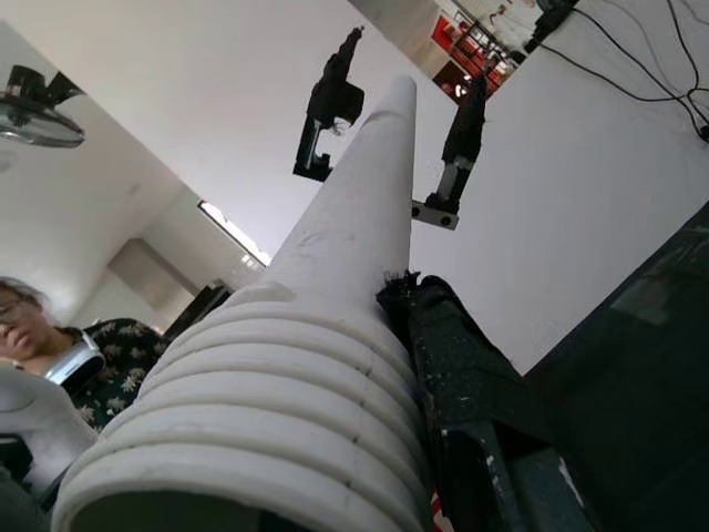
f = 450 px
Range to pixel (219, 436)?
~6.0 cm
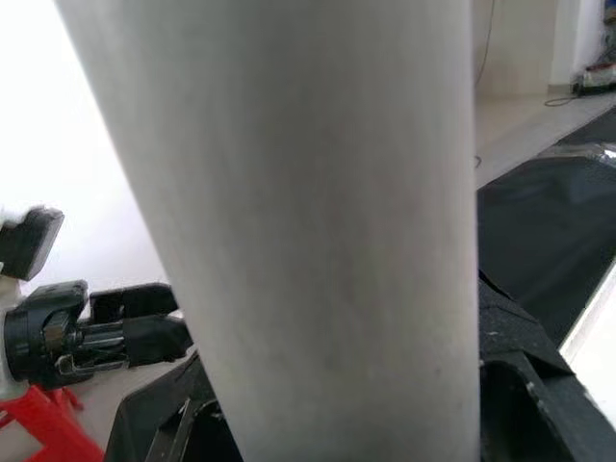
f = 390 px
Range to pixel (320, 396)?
~5.6 cm
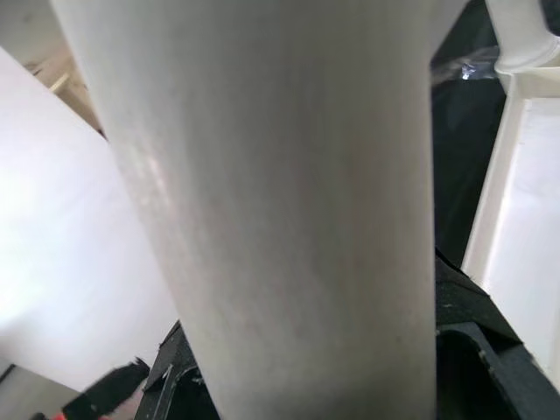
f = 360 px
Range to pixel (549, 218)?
~27.3 cm
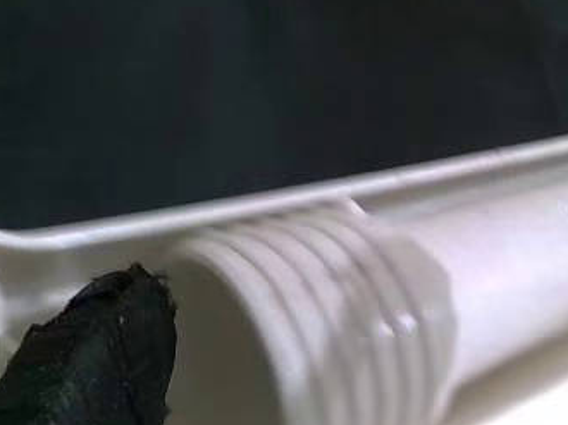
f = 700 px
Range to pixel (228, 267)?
~10.6 cm
